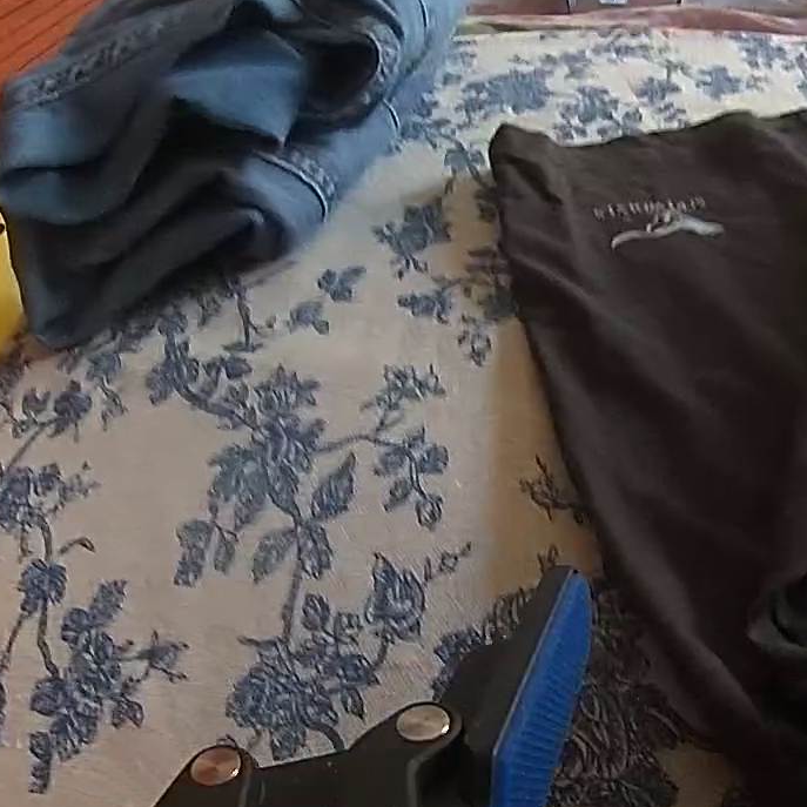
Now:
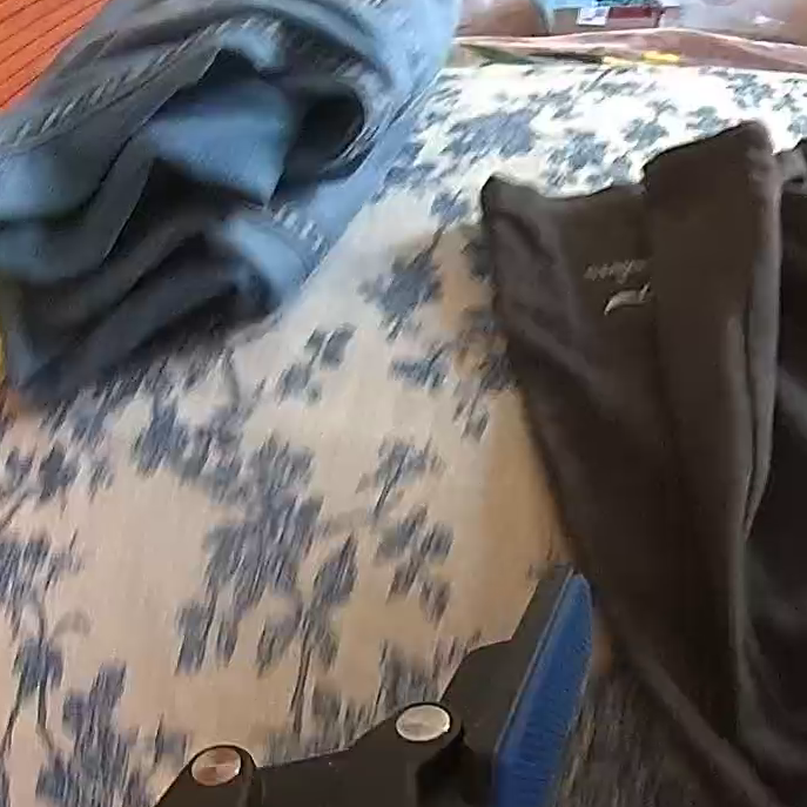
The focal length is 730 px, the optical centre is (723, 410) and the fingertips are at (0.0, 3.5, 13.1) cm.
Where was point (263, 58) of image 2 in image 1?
[278, 10]
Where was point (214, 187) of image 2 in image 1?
[230, 129]
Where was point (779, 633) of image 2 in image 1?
[780, 552]
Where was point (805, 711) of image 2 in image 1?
[801, 621]
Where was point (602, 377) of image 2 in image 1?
[607, 310]
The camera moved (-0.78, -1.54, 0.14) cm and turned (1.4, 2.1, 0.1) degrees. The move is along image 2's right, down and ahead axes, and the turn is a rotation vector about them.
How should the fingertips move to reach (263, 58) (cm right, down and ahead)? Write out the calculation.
Same point in image 1: (278, 10)
Lens distortion: too large to triangulate
Depth ≈ 16.7 cm
Right of the camera ≈ -13.7 cm
Down from the camera ≈ -10.5 cm
Offset = (right, down, depth) − fingertips = (-13.7, -10.5, 16.7) − (0.0, 3.5, 13.1) = (-13.7, -14.0, 3.6) cm
Between the fingers? no
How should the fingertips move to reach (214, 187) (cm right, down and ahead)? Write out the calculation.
Same point in image 1: (230, 129)
Lens distortion: too large to triangulate
Depth ≈ 16.7 cm
Right of the camera ≈ -14.8 cm
Down from the camera ≈ -6.5 cm
Offset = (right, down, depth) − fingertips = (-14.8, -6.5, 16.7) − (0.0, 3.5, 13.1) = (-14.8, -10.0, 3.6) cm
Between the fingers? no
